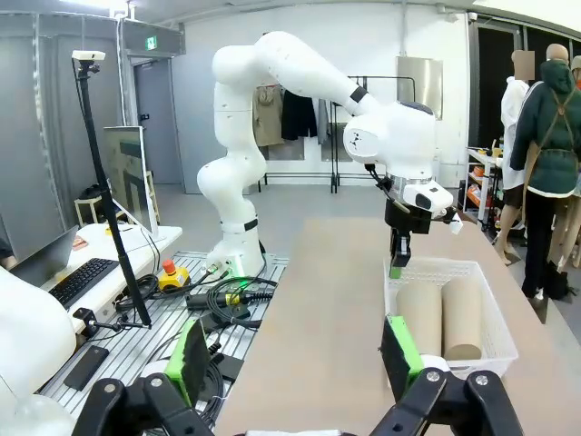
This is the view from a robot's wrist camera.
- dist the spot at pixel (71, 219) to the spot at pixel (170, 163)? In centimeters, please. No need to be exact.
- 165 cm
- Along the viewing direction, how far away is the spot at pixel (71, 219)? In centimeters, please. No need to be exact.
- 270 cm
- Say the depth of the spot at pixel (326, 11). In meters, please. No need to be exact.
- 3.13 m
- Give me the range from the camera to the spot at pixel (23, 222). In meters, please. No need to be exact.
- 2.15 m
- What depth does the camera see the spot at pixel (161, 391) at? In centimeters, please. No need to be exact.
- 9 cm
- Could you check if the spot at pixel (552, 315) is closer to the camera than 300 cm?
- yes
